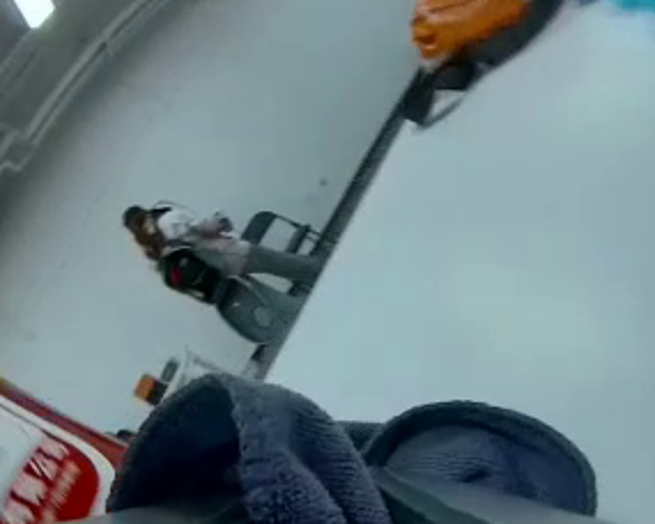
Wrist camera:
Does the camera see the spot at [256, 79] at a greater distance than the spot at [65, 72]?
Yes.
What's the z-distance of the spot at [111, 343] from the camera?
3.08 m.
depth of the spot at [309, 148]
3.84 m.
